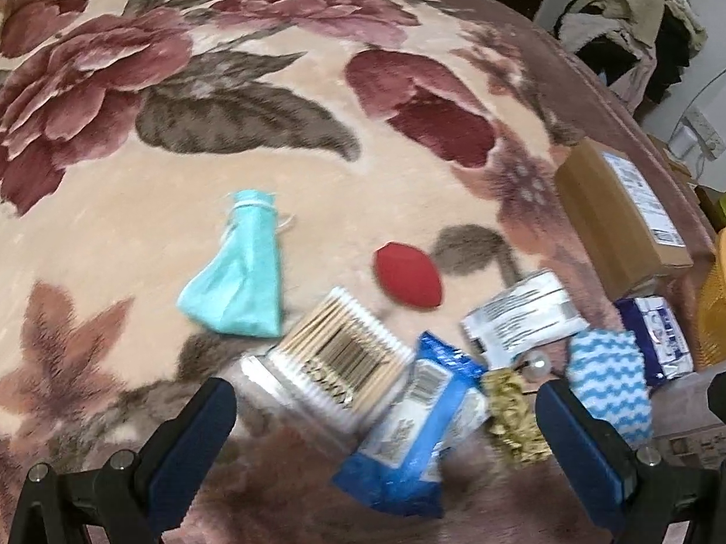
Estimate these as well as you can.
[request] If you edit the photo so the red makeup sponge at (408, 276) and the teal face mask at (236, 295) trade places, would the red makeup sponge at (408, 276) then be on the right or left of the teal face mask at (236, 295)?
[reply] left
[request] When adding a border on one side to centre the teal face mask at (236, 295), which side is left without a border, right or left?
[reply] right
[request] In a top-to-bottom list of what's in the photo, would the blue wipes packet at (392, 474) be placed after the red makeup sponge at (408, 276)?
[reply] yes
